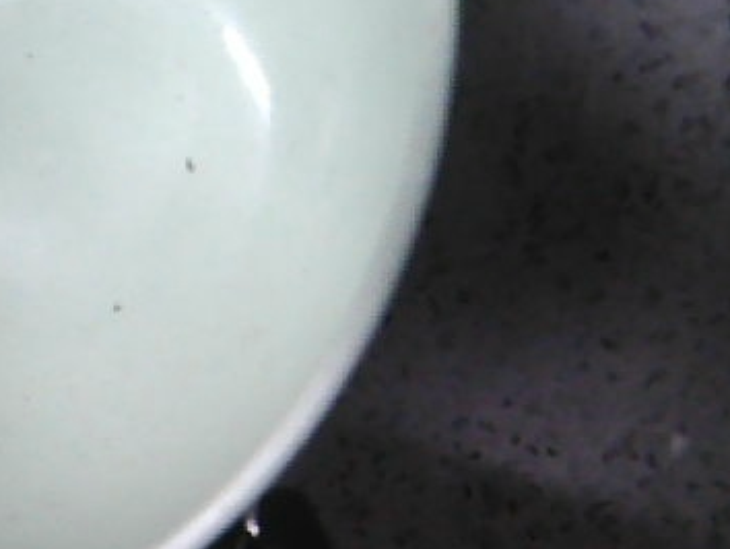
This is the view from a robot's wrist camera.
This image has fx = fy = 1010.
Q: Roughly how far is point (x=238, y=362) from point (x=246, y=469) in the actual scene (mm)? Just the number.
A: 35
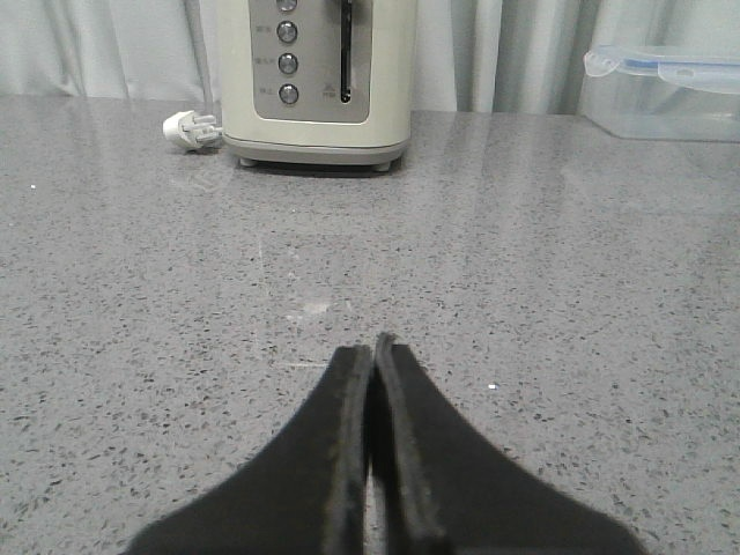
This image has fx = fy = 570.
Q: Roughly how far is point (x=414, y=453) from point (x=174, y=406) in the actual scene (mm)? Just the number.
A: 160
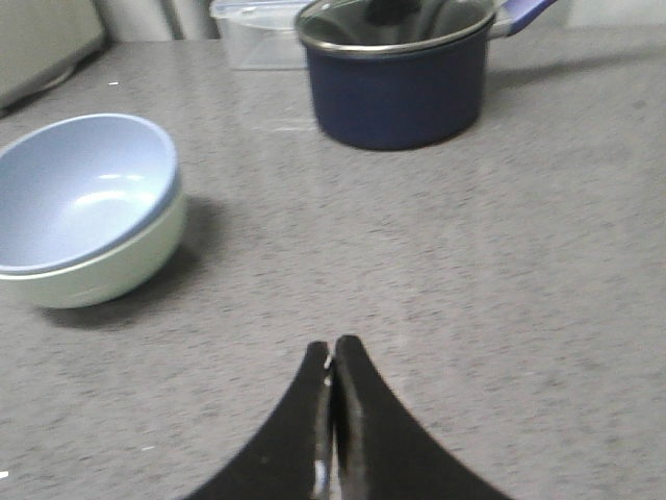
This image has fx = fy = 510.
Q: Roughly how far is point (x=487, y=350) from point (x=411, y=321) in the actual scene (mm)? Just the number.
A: 45
